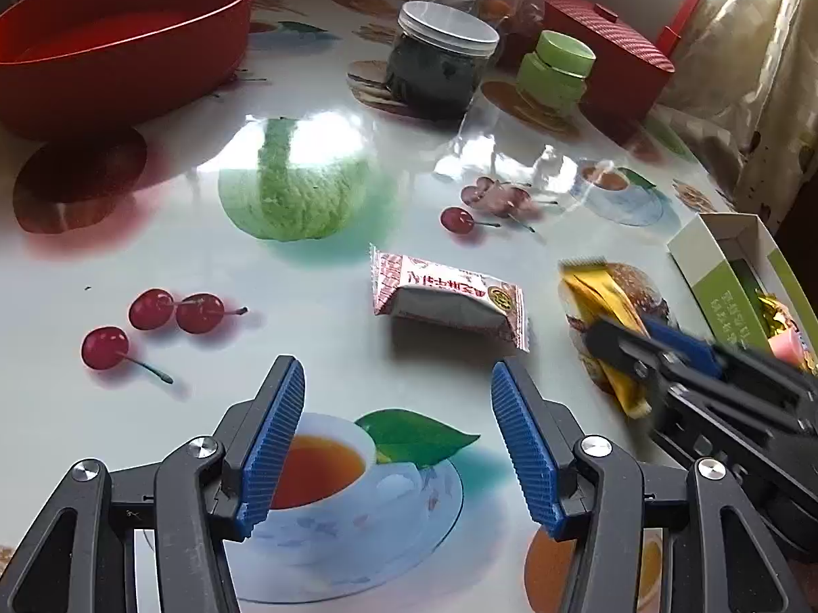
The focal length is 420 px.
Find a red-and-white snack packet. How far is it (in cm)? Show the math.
Pixel: (410, 286)
Opposite edges: (443, 324), (457, 268)
Span in pixels = √((457 − 443)² + (324 − 268)²) = 58 px
True span ≈ 2.4 cm
Distance from the camera = focal length × true span / span in pixels = 420 × 2.4 / 58 = 17.4 cm
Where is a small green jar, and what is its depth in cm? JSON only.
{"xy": [553, 76], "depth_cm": 30.0}
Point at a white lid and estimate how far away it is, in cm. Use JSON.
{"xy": [444, 27], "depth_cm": 23.7}
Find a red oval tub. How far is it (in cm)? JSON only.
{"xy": [117, 45], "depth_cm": 15.4}
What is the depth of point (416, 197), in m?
0.22
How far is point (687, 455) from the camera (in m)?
0.09
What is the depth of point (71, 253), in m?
0.14
